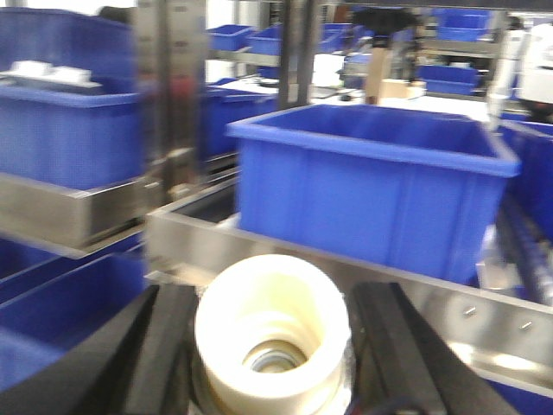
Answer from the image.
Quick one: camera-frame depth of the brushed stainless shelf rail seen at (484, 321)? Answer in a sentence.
I'd estimate 19.5 inches.
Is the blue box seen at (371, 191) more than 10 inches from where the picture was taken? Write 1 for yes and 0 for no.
1
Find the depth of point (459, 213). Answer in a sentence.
It's 19.5 inches away.
